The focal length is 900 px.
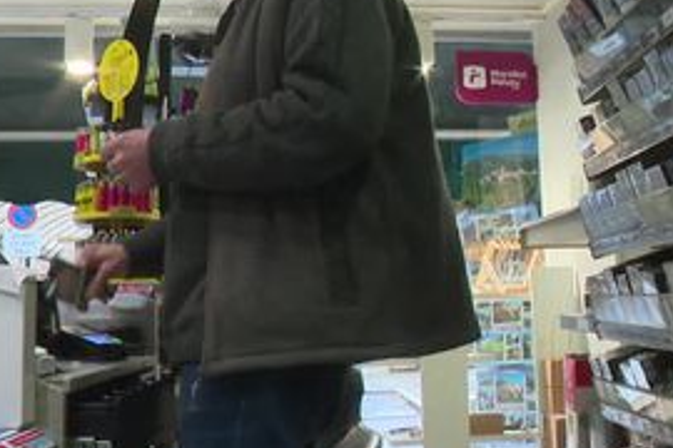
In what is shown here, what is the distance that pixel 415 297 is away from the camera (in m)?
1.27

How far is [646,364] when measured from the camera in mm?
2190

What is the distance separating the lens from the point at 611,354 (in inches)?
97.9

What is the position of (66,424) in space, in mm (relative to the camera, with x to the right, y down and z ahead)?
(-447, 331, 1511)

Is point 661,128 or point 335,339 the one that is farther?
point 661,128

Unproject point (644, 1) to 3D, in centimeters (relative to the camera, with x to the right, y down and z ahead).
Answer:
(70, -50, 199)

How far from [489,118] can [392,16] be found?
342cm

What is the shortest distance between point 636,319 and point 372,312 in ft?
3.90

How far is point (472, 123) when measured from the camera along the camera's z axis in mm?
5088

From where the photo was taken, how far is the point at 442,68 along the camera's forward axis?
15.7 feet

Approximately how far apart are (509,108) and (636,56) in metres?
2.33

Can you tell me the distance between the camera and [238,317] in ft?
3.79

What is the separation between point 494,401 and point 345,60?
2.87m

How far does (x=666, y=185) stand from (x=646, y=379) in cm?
50

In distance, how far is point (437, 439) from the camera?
349 cm

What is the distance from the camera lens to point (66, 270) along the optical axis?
1633 millimetres

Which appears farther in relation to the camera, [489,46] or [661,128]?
[489,46]

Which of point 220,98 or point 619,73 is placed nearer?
point 220,98

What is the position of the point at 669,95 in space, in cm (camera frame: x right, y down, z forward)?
(72, -28, 192)

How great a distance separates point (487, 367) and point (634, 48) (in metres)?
2.03

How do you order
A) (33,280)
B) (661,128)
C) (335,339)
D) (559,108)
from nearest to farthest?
1. (335,339)
2. (33,280)
3. (661,128)
4. (559,108)

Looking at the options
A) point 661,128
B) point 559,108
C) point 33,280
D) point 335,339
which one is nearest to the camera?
point 335,339

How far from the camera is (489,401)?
150 inches
